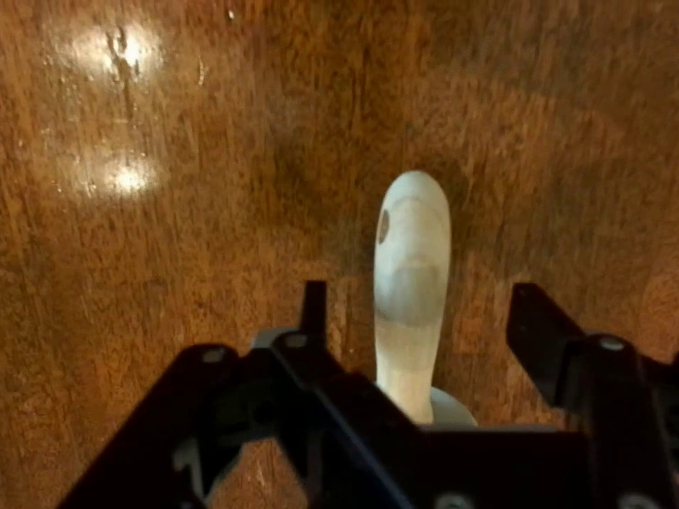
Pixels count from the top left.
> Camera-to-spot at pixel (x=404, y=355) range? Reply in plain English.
Measured from the camera, the spot at pixel (x=404, y=355) is 6.5 in away.
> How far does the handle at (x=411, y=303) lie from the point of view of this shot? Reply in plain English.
The handle at (x=411, y=303) sits 6.1 in from the camera.
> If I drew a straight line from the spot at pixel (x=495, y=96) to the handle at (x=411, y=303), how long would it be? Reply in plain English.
The direct distance between the spot at pixel (x=495, y=96) and the handle at (x=411, y=303) works out to 3.0 in.
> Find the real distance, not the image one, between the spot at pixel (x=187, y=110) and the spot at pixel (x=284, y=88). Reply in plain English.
Taking depth into account, the spot at pixel (x=187, y=110) and the spot at pixel (x=284, y=88) are 1.3 in apart.
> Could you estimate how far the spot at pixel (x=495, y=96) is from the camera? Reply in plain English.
The camera sees the spot at pixel (x=495, y=96) at a depth of 6.8 in.
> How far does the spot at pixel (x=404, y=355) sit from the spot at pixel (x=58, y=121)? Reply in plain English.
From the spot at pixel (x=58, y=121) to the spot at pixel (x=404, y=355) it is 5.4 in.
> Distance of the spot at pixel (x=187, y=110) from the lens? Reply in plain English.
The spot at pixel (x=187, y=110) appears at a camera distance of 6.7 in.
